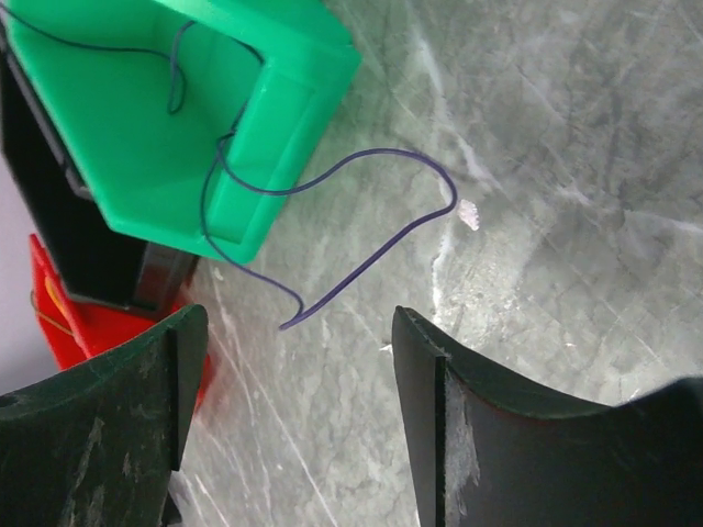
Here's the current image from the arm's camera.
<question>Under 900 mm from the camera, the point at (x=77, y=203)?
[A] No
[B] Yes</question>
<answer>B</answer>
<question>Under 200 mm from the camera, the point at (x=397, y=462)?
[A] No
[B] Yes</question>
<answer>A</answer>
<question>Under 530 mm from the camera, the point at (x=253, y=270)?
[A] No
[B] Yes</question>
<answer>B</answer>
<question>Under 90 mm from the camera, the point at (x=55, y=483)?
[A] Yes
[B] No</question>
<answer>A</answer>
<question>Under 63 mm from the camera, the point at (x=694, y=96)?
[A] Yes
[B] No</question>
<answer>B</answer>
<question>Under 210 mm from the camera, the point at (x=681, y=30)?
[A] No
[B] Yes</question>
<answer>B</answer>
